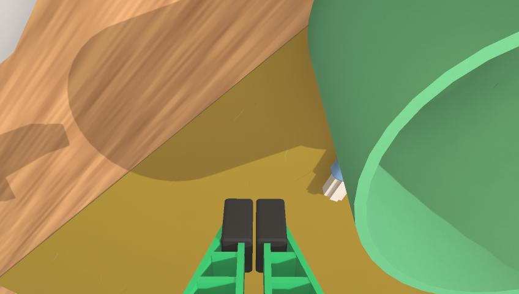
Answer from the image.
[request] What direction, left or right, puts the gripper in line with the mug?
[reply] Right, no doubt.
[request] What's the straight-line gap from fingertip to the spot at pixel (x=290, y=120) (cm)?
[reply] Roughly 10.6 cm.
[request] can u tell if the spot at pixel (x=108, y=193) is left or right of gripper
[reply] Left, I think.
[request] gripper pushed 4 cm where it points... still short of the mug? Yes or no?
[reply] yes
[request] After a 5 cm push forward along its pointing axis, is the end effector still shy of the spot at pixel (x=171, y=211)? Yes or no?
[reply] yes
